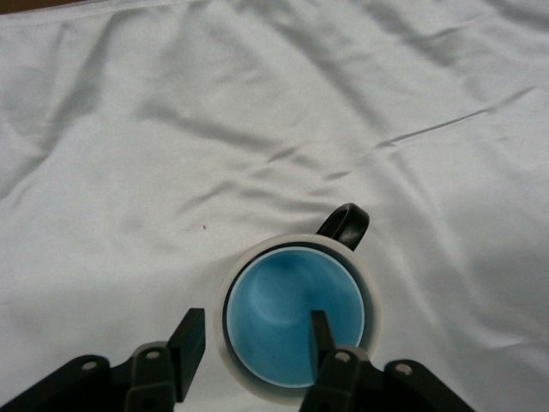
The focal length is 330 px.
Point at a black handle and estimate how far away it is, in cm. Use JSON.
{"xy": [347, 222], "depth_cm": 21.7}
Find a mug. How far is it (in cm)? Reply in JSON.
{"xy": [292, 275], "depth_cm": 24.3}
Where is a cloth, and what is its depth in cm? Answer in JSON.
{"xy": [177, 133], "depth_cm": 26.8}
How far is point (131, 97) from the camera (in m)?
0.267
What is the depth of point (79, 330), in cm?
25.3
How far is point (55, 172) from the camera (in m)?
0.258
